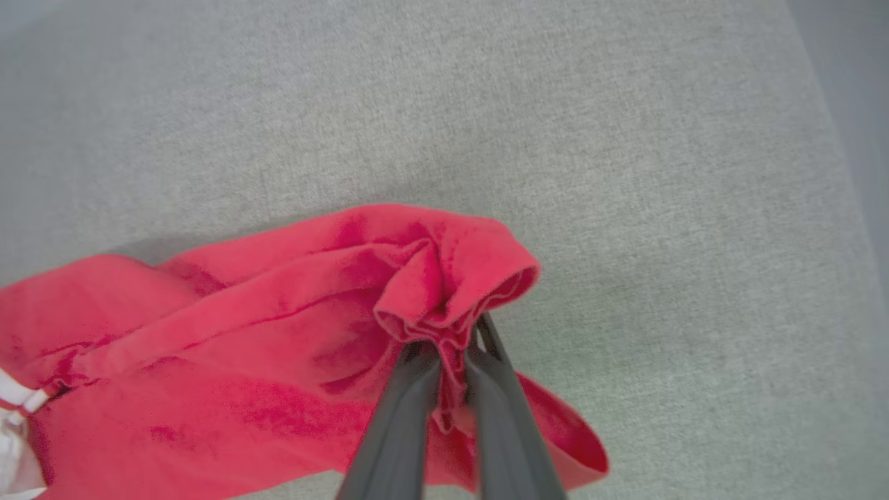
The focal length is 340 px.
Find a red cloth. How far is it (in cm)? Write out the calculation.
Location: (243, 361)
Opposite edges: (254, 234), (299, 477)
Size in pixels = sqrt((299 - 254)^2 + (477 - 234)^2) = 247 px
True size: about 12.5 cm
Distance = focal length * true size / size in pixels = 340 * 12.5 / 247 = 17.2 cm
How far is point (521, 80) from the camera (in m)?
0.193
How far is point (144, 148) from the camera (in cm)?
22.0
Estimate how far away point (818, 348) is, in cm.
14.9
